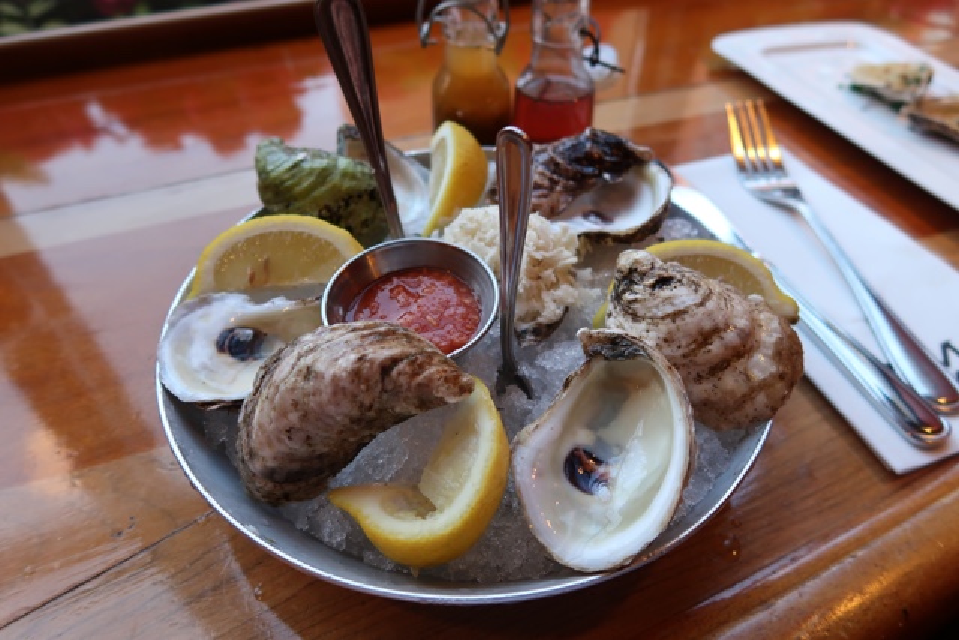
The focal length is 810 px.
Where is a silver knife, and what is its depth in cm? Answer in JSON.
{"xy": [835, 342], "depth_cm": 35.4}
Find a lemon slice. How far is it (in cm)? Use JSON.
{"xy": [719, 270], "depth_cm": 33.6}
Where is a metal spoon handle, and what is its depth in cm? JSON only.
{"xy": [511, 222], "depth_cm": 28.5}
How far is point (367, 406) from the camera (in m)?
0.253
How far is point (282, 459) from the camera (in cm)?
26.0
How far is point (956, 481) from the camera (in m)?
0.310
